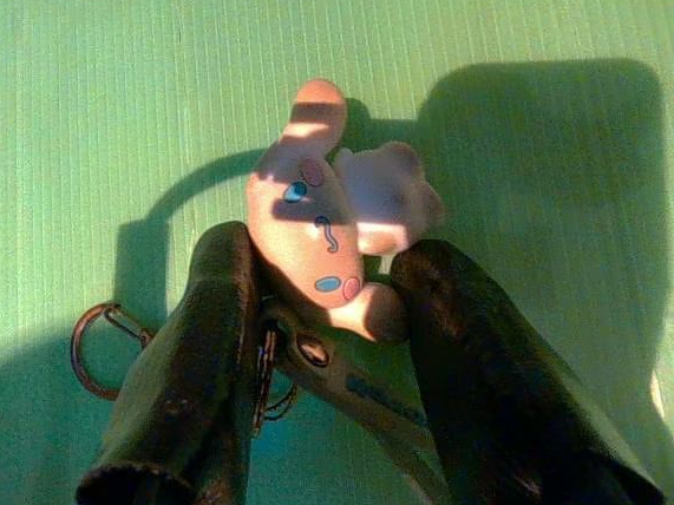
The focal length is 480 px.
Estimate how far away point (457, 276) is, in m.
0.08
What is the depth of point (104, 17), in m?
0.15
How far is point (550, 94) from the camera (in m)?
0.10
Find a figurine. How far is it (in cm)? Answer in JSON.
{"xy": [316, 217], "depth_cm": 8.9}
